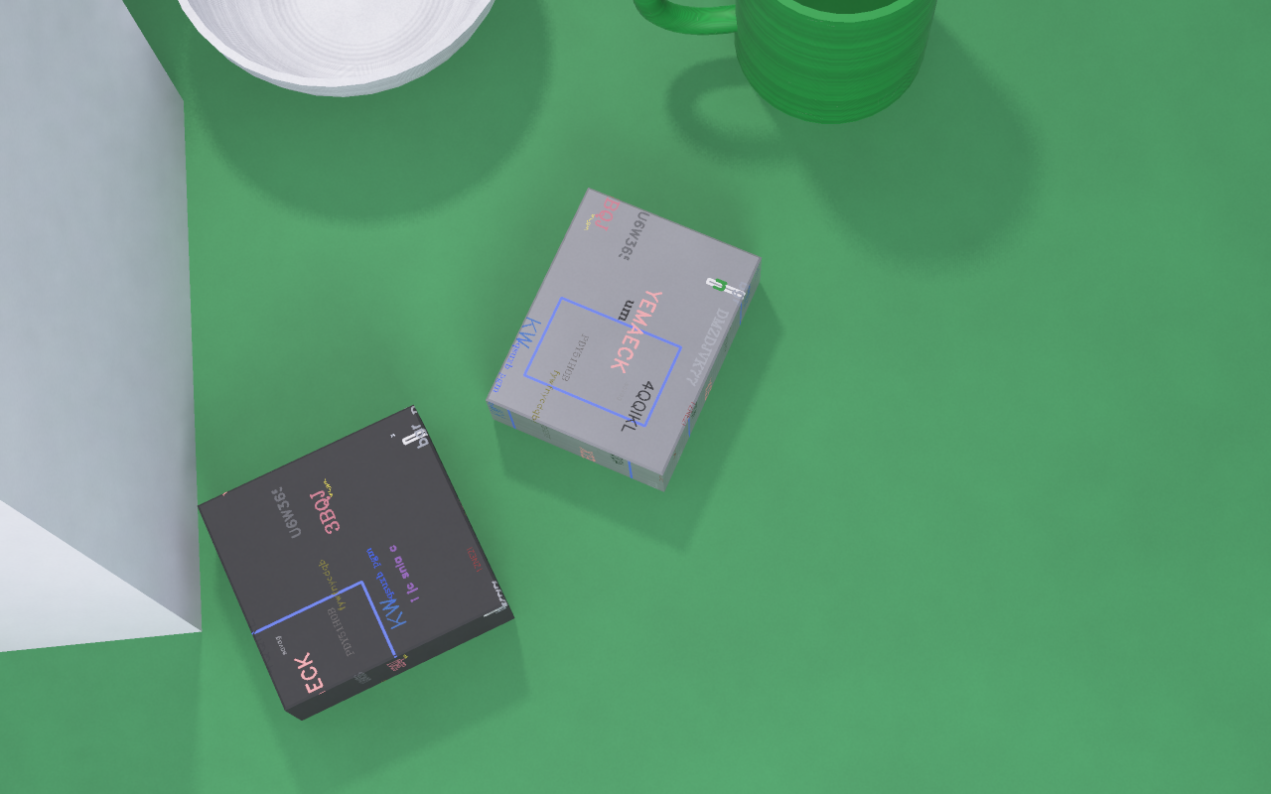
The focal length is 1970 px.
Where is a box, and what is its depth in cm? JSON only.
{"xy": [625, 338], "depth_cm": 67.7}
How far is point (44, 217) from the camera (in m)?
0.547
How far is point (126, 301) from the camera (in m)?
0.625
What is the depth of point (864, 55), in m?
0.671
